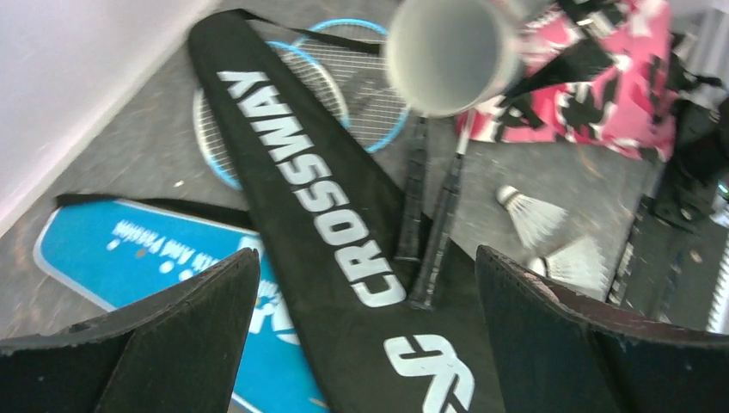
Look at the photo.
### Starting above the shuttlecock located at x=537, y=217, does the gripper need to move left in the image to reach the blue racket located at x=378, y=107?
yes

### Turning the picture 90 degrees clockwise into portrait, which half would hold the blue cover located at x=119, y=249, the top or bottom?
top

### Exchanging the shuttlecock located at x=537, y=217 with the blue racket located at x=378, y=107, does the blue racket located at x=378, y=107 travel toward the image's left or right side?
right

